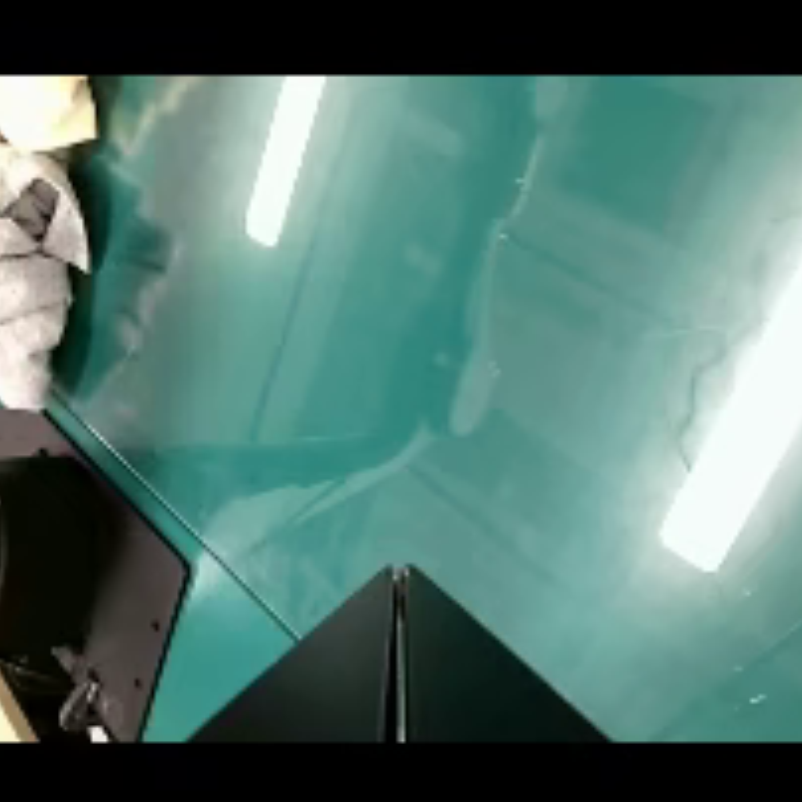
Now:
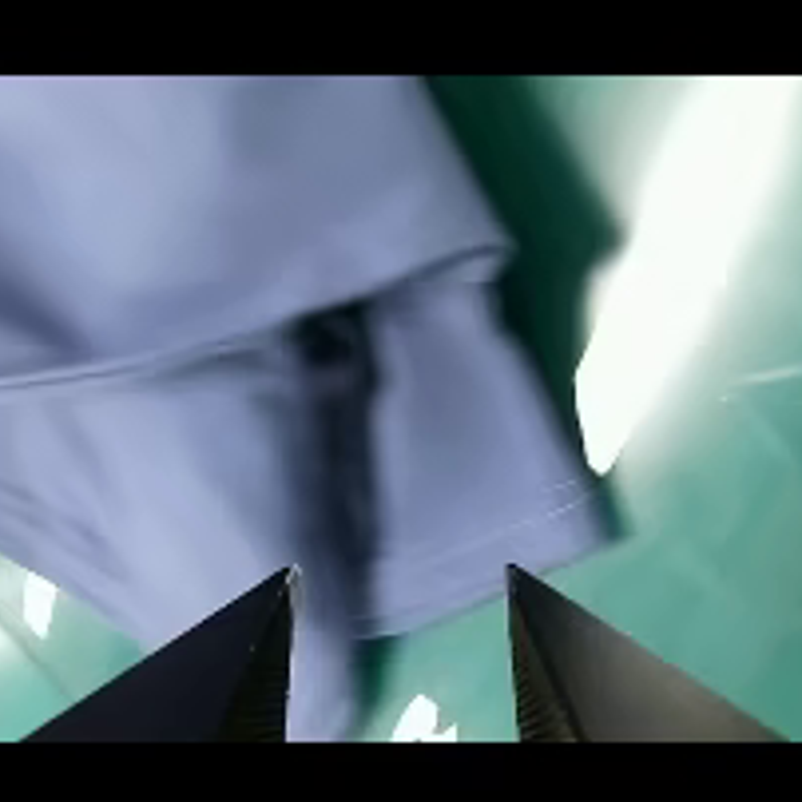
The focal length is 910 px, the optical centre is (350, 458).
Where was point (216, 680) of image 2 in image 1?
on the gripper
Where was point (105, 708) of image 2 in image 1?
on the gripper
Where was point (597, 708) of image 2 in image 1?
on the gripper
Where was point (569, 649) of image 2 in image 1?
on the gripper
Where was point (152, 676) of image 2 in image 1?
on the gripper
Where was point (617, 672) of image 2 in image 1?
on the gripper
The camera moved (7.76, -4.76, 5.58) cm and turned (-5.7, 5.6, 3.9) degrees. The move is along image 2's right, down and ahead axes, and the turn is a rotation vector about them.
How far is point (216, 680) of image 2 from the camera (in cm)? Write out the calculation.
Same point in image 1: it moves with the camera, so can't triangulate
Depth ≈ 11.9 cm
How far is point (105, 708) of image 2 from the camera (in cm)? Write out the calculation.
Same point in image 1: it moves with the camera, so can't triangulate
Depth ≈ 11.0 cm
